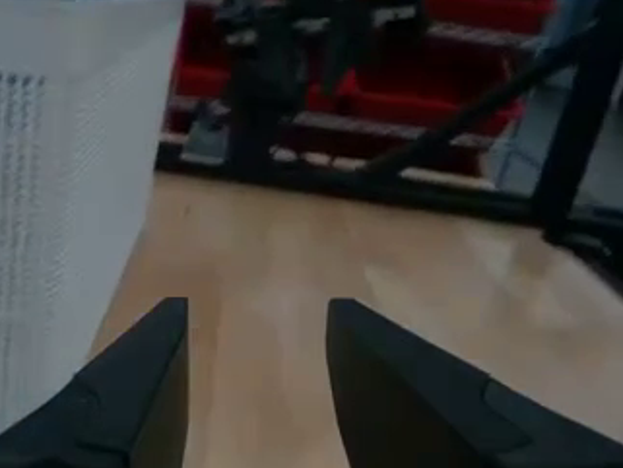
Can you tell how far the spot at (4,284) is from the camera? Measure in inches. 8.5 in
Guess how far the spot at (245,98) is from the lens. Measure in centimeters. 71.6 cm
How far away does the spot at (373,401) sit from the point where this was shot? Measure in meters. 0.088 m
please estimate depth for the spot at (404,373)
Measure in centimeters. 7.9 cm
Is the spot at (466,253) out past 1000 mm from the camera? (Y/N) N
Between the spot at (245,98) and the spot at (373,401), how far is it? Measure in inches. 26.0 in
